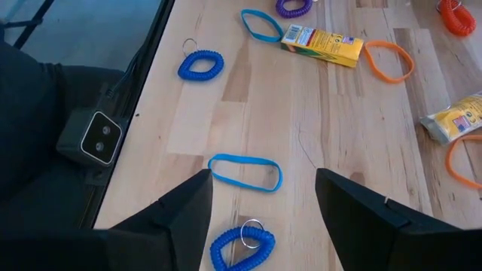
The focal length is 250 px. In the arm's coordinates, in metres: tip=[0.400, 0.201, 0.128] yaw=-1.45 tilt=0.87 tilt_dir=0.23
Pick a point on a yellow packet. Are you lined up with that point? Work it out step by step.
Yellow packet: pixel (450, 123)
Spot straight below the gripper: (275, 225)
Gap right in the image ≈ 0.174 m
Gap up in the image ≈ 0.089 m
Image right, in the arm's axes = (cos(yaw), sin(yaw)) = (cos(-1.45), sin(-1.45)) = (0.121, -0.993)
Image up, in the arm's axes = (-sin(yaw), cos(yaw)) = (0.993, 0.121)
Move = gap right × image right + gap up × image up = 0.174 × (0.121, -0.993) + 0.089 × (0.993, 0.121) = (0.109, -0.162) m
New position = tip + move = (0.400, 0.201) + (0.109, -0.162) = (0.509, 0.039) m
Distance to move = √(0.109² + (-0.162)²) = 0.195 m
Lined up (within 0.02 m)? 0.195 ≥ 0.02, so no
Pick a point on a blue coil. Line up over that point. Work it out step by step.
Blue coil: pixel (206, 55)
Spot straight below the gripper: (275, 225)
Gap right in the image ≈ -0.077 m
Gap up in the image ≈ 0.206 m
Image right, in the arm's axes = (cos(yaw), sin(yaw)) = (cos(-1.45), sin(-1.45)) = (0.121, -0.993)
Image up, in the arm's axes = (-sin(yaw), cos(yaw)) = (0.993, 0.121)
Move = gap right × image right + gap up × image up = -0.077 × (0.121, -0.993) + 0.206 × (0.993, 0.121) = (0.195, 0.101) m
New position = tip + move = (0.400, 0.201) + (0.195, 0.101) = (0.595, 0.302) m
Distance to move = √(0.195² + 0.101²) = 0.220 m
Lined up to begin with (within 0.02 m)? 0.220 ≥ 0.02, so no
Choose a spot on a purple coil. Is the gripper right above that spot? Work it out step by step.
Purple coil: pixel (288, 14)
Spot straight below the gripper: (275, 225)
Gap right in the image ≈ 0.034 m
Gap up in the image ≈ 0.277 m
Image right, in the arm's axes = (cos(yaw), sin(yaw)) = (cos(-1.45), sin(-1.45)) = (0.121, -0.993)
Image up, in the arm's axes = (-sin(yaw), cos(yaw)) = (0.993, 0.121)
Move = gap right × image right + gap up × image up = 0.034 × (0.121, -0.993) + 0.277 × (0.993, 0.121) = (0.279, 0.000) m
New position = tip + move = (0.400, 0.201) + (0.279, 0.000) = (0.679, 0.201) m
Distance to move = √(0.279² + 0.000²) = 0.279 m
Lined up (within 0.02 m)? 0.279 ≥ 0.02, so no
